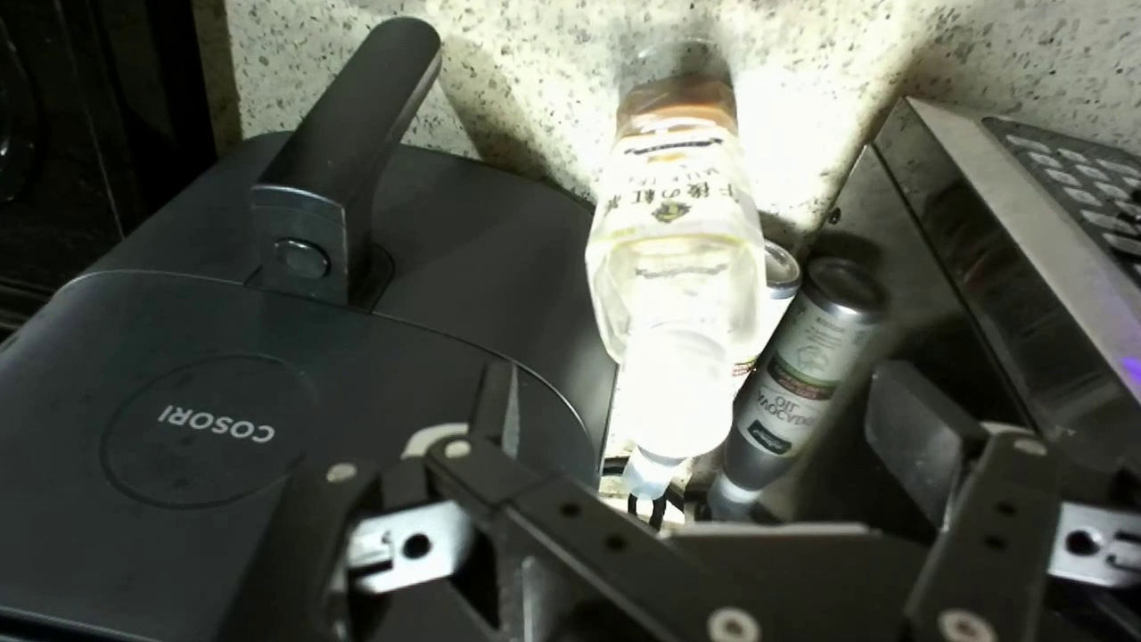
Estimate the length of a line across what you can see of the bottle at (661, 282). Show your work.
Physical size ≈ 5.8 cm
Edges: (591, 293), (764, 268)
Size in pixels = √((764 − 591)² + (293 − 268)²) = 175 px
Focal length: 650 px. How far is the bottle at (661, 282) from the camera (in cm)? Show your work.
Depth = focal length × physical size / size in pixels = 650 × 5.8 / 175 = 21.5 cm
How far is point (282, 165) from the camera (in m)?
0.23
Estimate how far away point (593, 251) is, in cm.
22.0
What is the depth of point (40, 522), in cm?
17.1
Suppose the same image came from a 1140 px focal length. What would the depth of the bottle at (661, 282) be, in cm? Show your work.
Depth = focal length × physical size / size in pixels = 1140 × 5.8 / 175 = 37.8 cm
